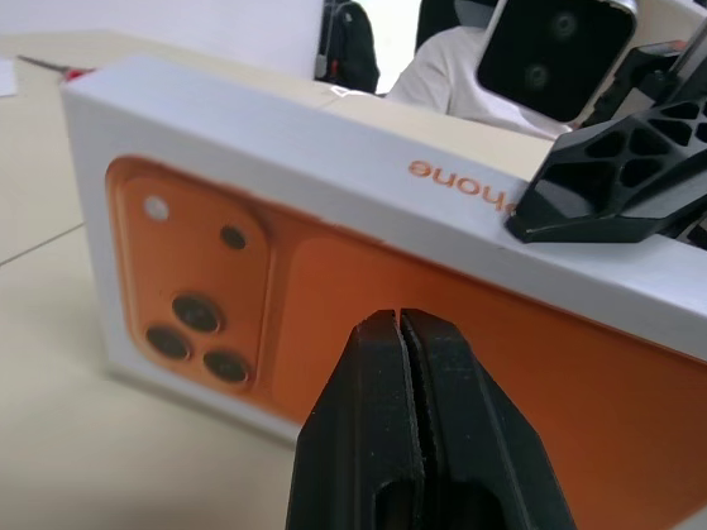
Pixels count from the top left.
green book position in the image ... green book not visible
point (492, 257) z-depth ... 3.9 inches
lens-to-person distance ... 38.4 inches
